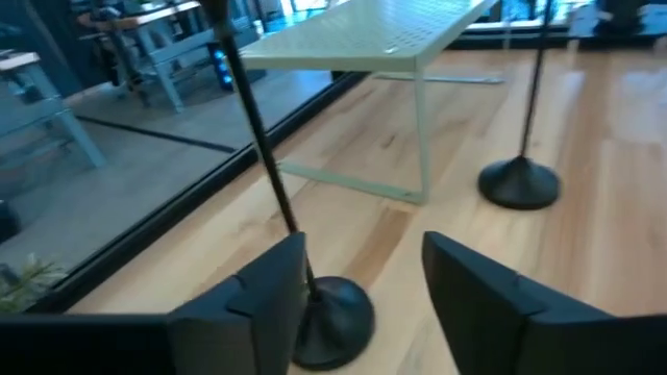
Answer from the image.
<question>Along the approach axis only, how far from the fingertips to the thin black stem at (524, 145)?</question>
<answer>20.0 cm</answer>
